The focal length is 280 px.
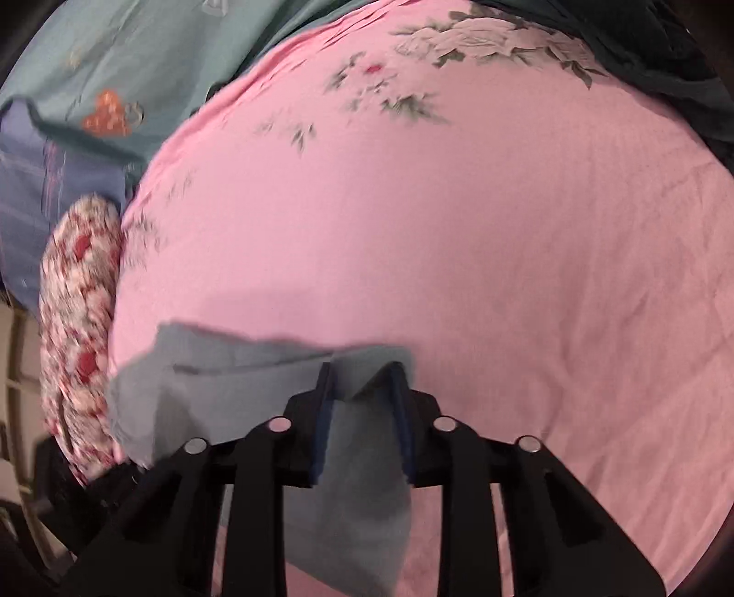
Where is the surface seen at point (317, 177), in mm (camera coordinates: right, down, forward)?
(-35, -95, 201)

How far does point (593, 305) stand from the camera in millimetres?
96

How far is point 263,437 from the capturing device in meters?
0.071

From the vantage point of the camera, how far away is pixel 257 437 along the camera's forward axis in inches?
2.79

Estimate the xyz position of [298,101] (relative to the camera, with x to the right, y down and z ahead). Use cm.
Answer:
(-7.2, -22.1, 25.2)

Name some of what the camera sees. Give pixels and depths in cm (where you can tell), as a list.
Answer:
- pants (230,381): 18.0 cm
- teal blanket (115,55)
- red floral pillow (78,322)

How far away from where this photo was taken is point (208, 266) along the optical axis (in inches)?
9.72

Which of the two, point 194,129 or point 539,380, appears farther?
point 194,129

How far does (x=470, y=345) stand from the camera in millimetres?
120

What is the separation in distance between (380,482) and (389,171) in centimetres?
18.0

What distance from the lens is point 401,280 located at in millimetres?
146

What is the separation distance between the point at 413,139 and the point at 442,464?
0.185 metres

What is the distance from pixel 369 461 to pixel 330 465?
22 mm

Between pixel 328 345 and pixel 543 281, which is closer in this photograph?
pixel 543 281

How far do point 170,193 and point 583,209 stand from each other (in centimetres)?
53.7

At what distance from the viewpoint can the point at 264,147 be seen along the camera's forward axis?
0.255 m

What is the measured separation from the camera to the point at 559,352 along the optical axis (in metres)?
0.099

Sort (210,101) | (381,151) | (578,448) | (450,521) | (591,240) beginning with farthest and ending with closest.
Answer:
(210,101) > (381,151) > (591,240) > (578,448) > (450,521)
